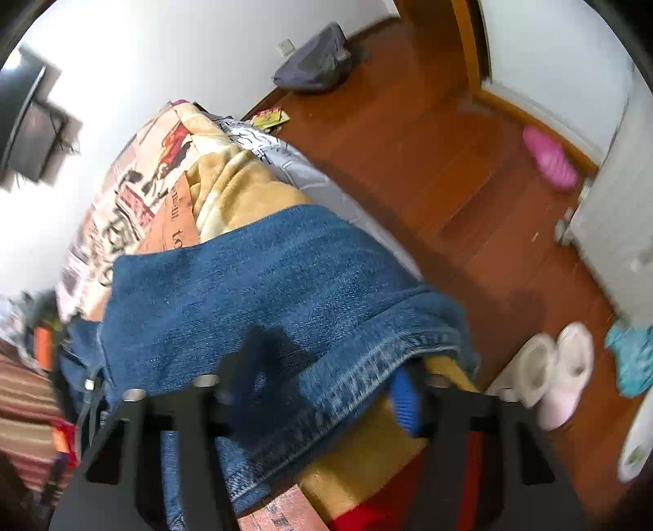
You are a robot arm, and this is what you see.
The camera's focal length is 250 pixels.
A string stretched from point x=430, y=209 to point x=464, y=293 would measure 26 centimetres.
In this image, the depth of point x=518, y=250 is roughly 50 centimetres.
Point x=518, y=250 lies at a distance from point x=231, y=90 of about 150 centimetres.
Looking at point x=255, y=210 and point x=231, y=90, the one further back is point x=231, y=90.
